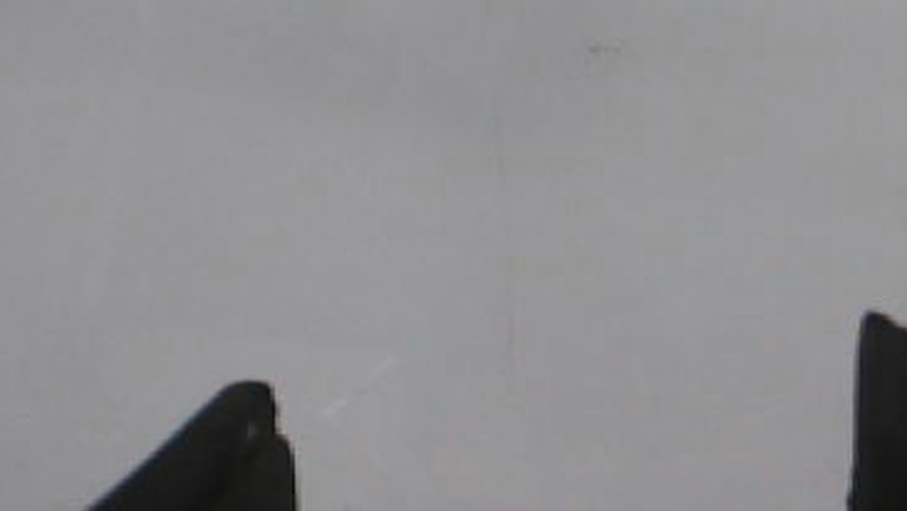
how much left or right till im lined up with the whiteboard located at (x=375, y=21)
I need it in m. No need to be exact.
left 0.06 metres

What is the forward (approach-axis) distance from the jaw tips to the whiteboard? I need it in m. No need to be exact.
0.24 metres

